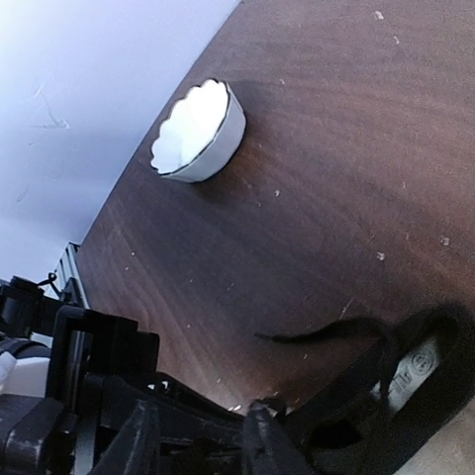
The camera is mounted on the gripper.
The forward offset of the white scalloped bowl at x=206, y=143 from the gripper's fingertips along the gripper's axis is 0.291 m.
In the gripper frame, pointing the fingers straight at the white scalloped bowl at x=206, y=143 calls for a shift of 0.009 m right and 0.037 m up.
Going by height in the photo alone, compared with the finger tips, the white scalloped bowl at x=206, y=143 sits higher.
